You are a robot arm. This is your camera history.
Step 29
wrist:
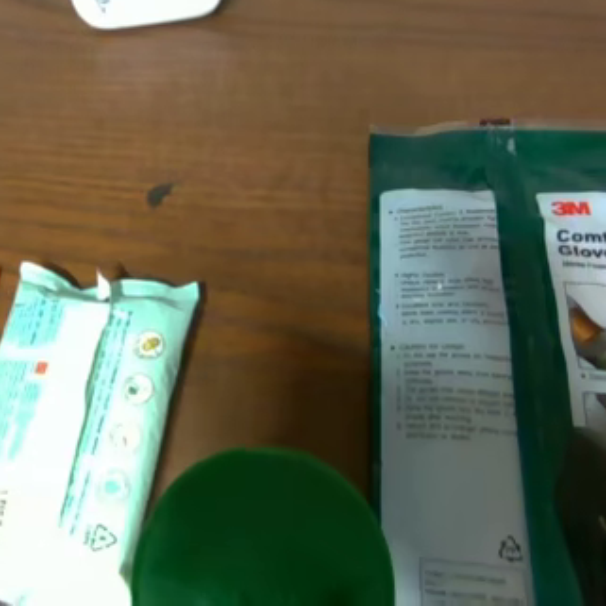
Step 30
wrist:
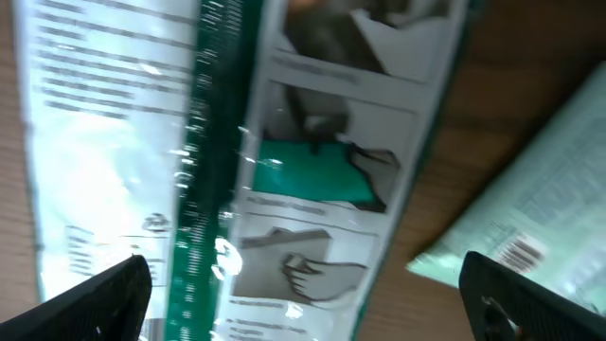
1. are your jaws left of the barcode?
yes
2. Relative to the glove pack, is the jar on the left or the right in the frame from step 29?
left
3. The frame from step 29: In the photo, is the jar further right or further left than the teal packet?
right
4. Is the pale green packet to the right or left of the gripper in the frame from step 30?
right
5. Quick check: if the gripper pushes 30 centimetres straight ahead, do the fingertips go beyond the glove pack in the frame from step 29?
yes
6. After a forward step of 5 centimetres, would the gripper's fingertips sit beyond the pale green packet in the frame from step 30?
yes
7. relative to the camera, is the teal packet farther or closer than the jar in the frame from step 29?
farther
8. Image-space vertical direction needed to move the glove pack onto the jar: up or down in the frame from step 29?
down
